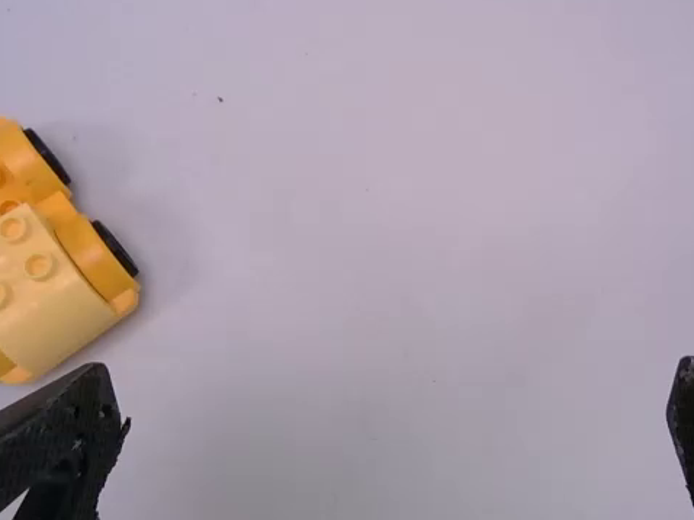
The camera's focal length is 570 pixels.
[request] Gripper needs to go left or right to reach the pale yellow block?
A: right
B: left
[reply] B
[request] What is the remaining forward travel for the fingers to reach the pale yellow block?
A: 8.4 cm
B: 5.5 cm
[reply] A
